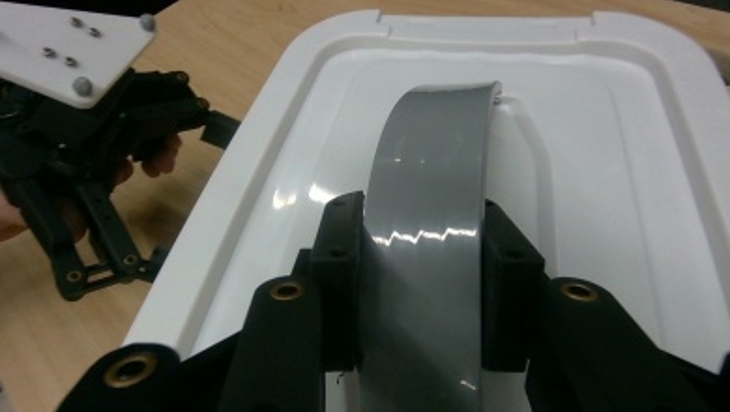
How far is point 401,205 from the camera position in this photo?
9.4 cm

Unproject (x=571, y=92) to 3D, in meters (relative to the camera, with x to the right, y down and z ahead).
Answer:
(0.098, -0.054, 0.191)

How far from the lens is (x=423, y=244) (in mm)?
88

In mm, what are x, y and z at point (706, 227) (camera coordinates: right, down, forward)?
(116, 7, 136)

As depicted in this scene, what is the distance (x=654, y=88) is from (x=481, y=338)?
175 mm

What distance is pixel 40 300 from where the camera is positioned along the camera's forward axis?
0.932 ft

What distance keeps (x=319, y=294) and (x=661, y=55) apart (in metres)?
0.21

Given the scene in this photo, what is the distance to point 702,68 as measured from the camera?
18.2 centimetres

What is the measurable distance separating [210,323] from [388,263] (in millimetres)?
87

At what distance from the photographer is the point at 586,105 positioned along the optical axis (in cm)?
18.7

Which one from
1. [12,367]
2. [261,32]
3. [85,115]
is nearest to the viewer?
[85,115]

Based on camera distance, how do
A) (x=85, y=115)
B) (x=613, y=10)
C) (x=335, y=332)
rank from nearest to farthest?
(x=335, y=332) < (x=85, y=115) < (x=613, y=10)

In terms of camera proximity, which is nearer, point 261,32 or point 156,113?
point 156,113

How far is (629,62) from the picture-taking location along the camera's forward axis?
199 mm

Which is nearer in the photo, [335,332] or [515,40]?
[335,332]

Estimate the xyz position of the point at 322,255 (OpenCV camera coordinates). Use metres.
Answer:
(-0.008, 0.010, 0.078)

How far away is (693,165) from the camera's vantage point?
156mm

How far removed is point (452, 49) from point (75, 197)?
20.0 cm

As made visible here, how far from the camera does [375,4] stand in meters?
0.45

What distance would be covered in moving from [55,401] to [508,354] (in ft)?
0.92

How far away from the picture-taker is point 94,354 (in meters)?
0.26

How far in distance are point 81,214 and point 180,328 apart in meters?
0.10

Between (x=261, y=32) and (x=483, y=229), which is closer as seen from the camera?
(x=483, y=229)
